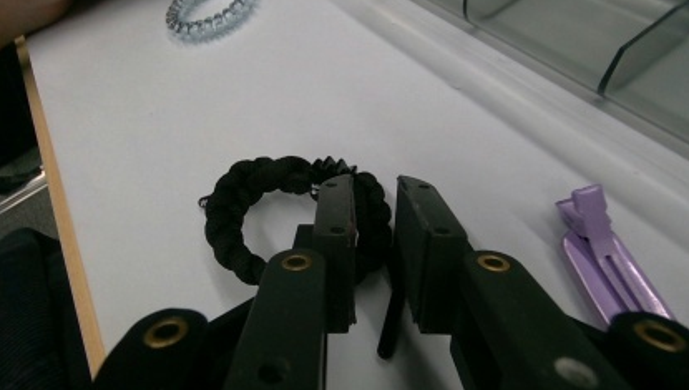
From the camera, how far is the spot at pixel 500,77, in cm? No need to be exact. 14
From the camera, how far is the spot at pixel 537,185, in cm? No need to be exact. 11
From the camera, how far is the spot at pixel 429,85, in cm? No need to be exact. 14
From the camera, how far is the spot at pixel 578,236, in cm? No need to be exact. 10
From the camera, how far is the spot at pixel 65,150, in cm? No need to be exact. 17
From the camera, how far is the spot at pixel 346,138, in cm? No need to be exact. 14
